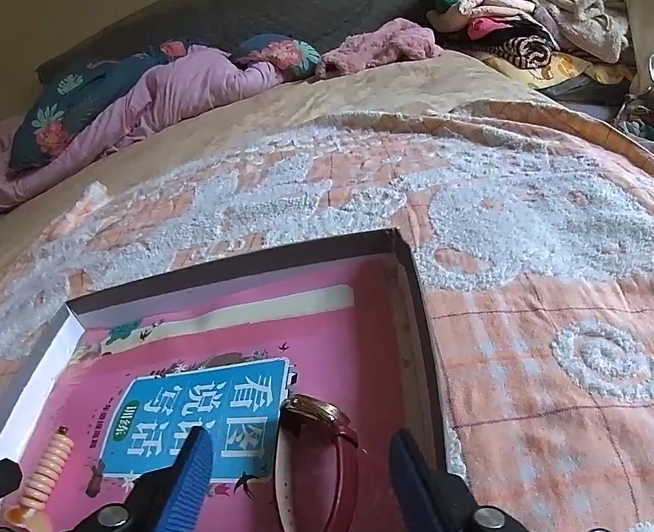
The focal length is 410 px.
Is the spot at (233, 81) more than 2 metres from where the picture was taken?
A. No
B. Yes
A. No
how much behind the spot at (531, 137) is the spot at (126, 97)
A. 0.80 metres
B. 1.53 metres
A. 0.80 metres
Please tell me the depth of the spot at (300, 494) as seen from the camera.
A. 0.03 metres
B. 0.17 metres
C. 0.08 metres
B. 0.17 metres
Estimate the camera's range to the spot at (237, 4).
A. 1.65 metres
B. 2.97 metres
A. 1.65 metres
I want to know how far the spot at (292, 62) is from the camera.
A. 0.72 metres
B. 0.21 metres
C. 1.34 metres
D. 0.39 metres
C. 1.34 metres
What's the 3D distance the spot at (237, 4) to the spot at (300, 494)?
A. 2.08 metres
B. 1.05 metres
A. 2.08 metres
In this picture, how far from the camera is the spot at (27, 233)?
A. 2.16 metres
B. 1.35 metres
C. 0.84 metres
C. 0.84 metres
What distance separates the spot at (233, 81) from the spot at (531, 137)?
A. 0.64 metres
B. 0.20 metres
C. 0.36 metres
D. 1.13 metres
D. 1.13 metres
